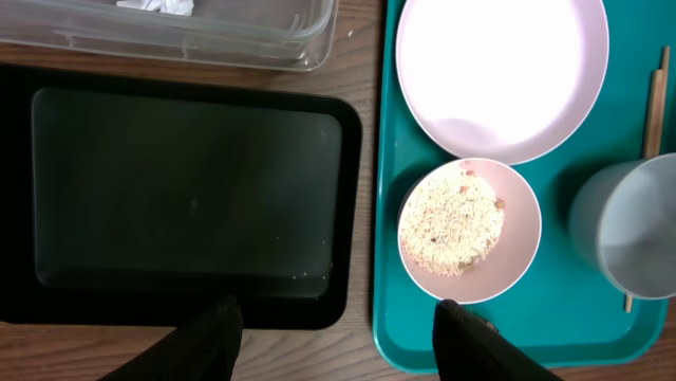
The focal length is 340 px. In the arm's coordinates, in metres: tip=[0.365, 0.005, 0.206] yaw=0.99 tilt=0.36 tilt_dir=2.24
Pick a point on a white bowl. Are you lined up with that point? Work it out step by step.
White bowl: pixel (472, 287)
Going straight down, the gripper lands at: (310, 202)
Gap right in the image ≈ 0.139 m
Gap up in the image ≈ -0.071 m
Image right, in the arm's axes = (cos(yaw), sin(yaw)) = (cos(0.99), sin(0.99)) = (0.549, 0.836)
Image up, in the arm's axes = (-sin(yaw), cos(yaw)) = (-0.836, 0.549)
Move = gap right × image right + gap up × image up = 0.139 × (0.549, 0.836) + (-0.071) × (-0.836, 0.549) = (0.136, 0.077) m
New position = tip + move = (0.365, 0.005) + (0.136, 0.077) = (0.501, 0.082) m
Distance to move = √(0.136² + 0.077²) = 0.156 m
Lined up (within 0.02 m)? 0.156 ≥ 0.02, so no
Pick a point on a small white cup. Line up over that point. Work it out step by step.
Small white cup: pixel (623, 212)
Going straight down, the gripper lands at: (310, 202)
Gap right in the image ≈ 0.295 m
Gap up in the image ≈ -0.010 m
Image right, in the arm's axes = (cos(yaw), sin(yaw)) = (cos(0.99), sin(0.99)) = (0.549, 0.836)
Image up, in the arm's axes = (-sin(yaw), cos(yaw)) = (-0.836, 0.549)
Move = gap right × image right + gap up × image up = 0.295 × (0.549, 0.836) + (-0.010) × (-0.836, 0.549) = (0.170, 0.241) m
New position = tip + move = (0.365, 0.005) + (0.170, 0.241) = (0.535, 0.246) m
Distance to move = √(0.170² + 0.241²) = 0.295 m
Lined up before moving (within 0.02 m)? 0.295 ≥ 0.02, so no
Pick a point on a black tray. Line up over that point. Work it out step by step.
Black tray: pixel (182, 183)
Going straight down, the gripper lands at: (310, 202)
Gap right in the image ≈ -0.108 m
Gap up in the image ≈ 0.017 m
Image right, in the arm's axes = (cos(yaw), sin(yaw)) = (cos(0.99), sin(0.99)) = (0.549, 0.836)
Image up, in the arm's axes = (-sin(yaw), cos(yaw)) = (-0.836, 0.549)
Move = gap right × image right + gap up × image up = -0.108 × (0.549, 0.836) + 0.017 × (-0.836, 0.549) = (-0.074, -0.081) m
New position = tip + move = (0.365, 0.005) + (-0.074, -0.081) = (0.291, -0.076) m
Distance to move = √((-0.074)² + (-0.081)²) = 0.110 m
Lined up before moving (within 0.02 m)? 0.110 ≥ 0.02, so no
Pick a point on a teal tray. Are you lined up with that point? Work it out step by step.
Teal tray: pixel (560, 316)
Going straight down, the gripper lands at: (310, 202)
Gap right in the image ≈ 0.255 m
Gap up in the image ≈ -0.122 m
Image right, in the arm's axes = (cos(yaw), sin(yaw)) = (cos(0.99), sin(0.99)) = (0.549, 0.836)
Image up, in the arm's axes = (-sin(yaw), cos(yaw)) = (-0.836, 0.549)
Move = gap right × image right + gap up × image up = 0.255 × (0.549, 0.836) + (-0.122) × (-0.836, 0.549) = (0.242, 0.146) m
New position = tip + move = (0.365, 0.005) + (0.242, 0.146) = (0.607, 0.151) m
Distance to move = √(0.242² + 0.146²) = 0.283 m
Lined up (within 0.02 m)? 0.283 ≥ 0.02, so no
